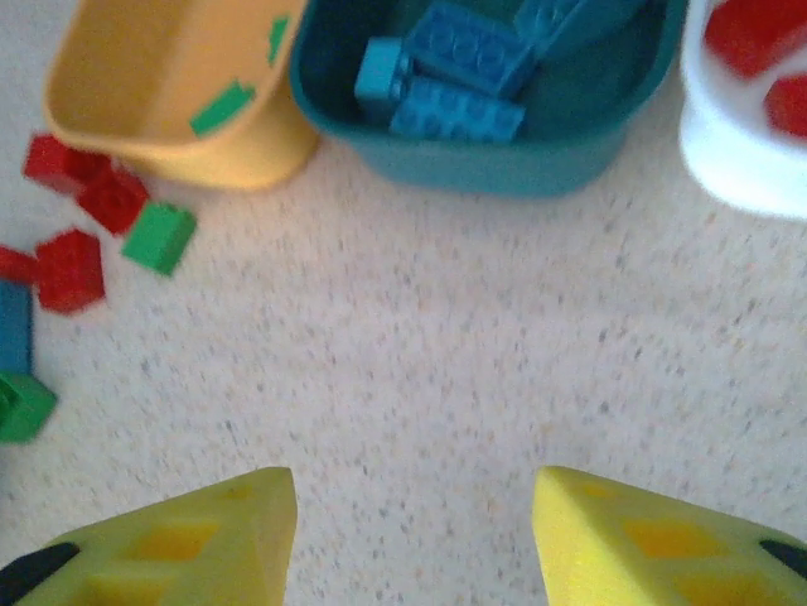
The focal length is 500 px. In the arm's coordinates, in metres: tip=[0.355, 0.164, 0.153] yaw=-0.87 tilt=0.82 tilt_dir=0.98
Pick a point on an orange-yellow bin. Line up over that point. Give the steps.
Orange-yellow bin: pixel (141, 63)
Going straight down, the gripper lands at: (500, 480)
Error right in the picture ≈ -0.217 m
Error up in the picture ≈ 0.265 m
Picture right, in the arm's axes = (cos(yaw), sin(yaw)) = (cos(-0.87), sin(-0.87)) = (0.645, -0.764)
Picture up, in the arm's axes = (-sin(yaw), cos(yaw)) = (0.764, 0.645)
Move = error right × picture right + error up × picture up = -0.217 × (0.645, -0.764) + 0.265 × (0.764, 0.645) = (0.062, 0.337) m
New position = tip + move = (0.355, 0.164) + (0.062, 0.337) = (0.417, 0.501) m
Length of the move = √(0.062² + 0.337²) = 0.343 m
Already lined up (within 0.02 m)? 0.343 ≥ 0.02, so no
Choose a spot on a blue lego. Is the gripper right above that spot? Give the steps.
Blue lego: pixel (460, 47)
Going straight down, the gripper lands at: (500, 480)
Error right in the picture ≈ -0.002 m
Error up in the picture ≈ 0.213 m
Picture right, in the arm's axes = (cos(yaw), sin(yaw)) = (cos(-0.87), sin(-0.87)) = (0.645, -0.764)
Picture up, in the arm's axes = (-sin(yaw), cos(yaw)) = (0.764, 0.645)
Move = error right × picture right + error up × picture up = -0.002 × (0.645, -0.764) + 0.213 × (0.764, 0.645) = (0.161, 0.139) m
New position = tip + move = (0.355, 0.164) + (0.161, 0.139) = (0.516, 0.303) m
Length of the move = √(0.161² + 0.139²) = 0.213 m
Lined up (within 0.02 m)? 0.213 ≥ 0.02, so no
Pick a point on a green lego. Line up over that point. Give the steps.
Green lego: pixel (160, 234)
Going straight down, the gripper lands at: (500, 480)
Error right in the picture ≈ -0.190 m
Error up in the picture ≈ 0.141 m
Picture right, in the arm's axes = (cos(yaw), sin(yaw)) = (cos(-0.87), sin(-0.87)) = (0.645, -0.764)
Picture up, in the arm's axes = (-sin(yaw), cos(yaw)) = (0.764, 0.645)
Move = error right × picture right + error up × picture up = -0.190 × (0.645, -0.764) + 0.141 × (0.764, 0.645) = (-0.015, 0.236) m
New position = tip + move = (0.355, 0.164) + (-0.015, 0.236) = (0.340, 0.400) m
Length of the move = √((-0.015)² + 0.236²) = 0.236 m
Already lined up (within 0.02 m)? 0.236 ≥ 0.02, so no
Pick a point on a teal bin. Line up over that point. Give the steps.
Teal bin: pixel (581, 97)
Going straight down, the gripper lands at: (500, 480)
Error right in the picture ≈ 0.055 m
Error up in the picture ≈ 0.183 m
Picture right, in the arm's axes = (cos(yaw), sin(yaw)) = (cos(-0.87), sin(-0.87)) = (0.645, -0.764)
Picture up, in the arm's axes = (-sin(yaw), cos(yaw)) = (0.764, 0.645)
Move = error right × picture right + error up × picture up = 0.055 × (0.645, -0.764) + 0.183 × (0.764, 0.645) = (0.175, 0.076) m
New position = tip + move = (0.355, 0.164) + (0.175, 0.076) = (0.530, 0.240) m
Length of the move = √(0.175² + 0.076²) = 0.191 m
Already lined up (within 0.02 m)? 0.191 ≥ 0.02, so no
